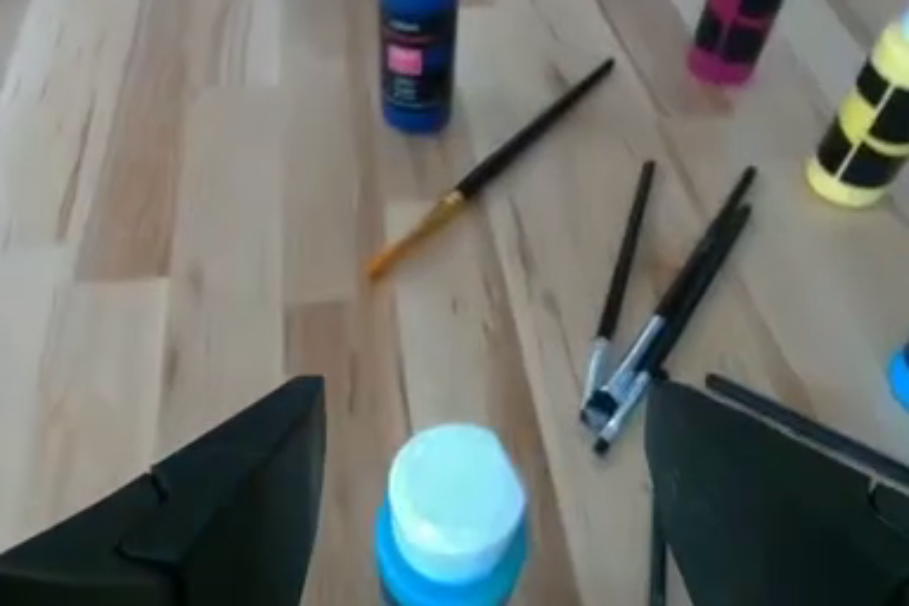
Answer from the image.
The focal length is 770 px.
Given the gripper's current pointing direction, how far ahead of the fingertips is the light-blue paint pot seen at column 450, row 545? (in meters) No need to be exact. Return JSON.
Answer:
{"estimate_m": 0.02}
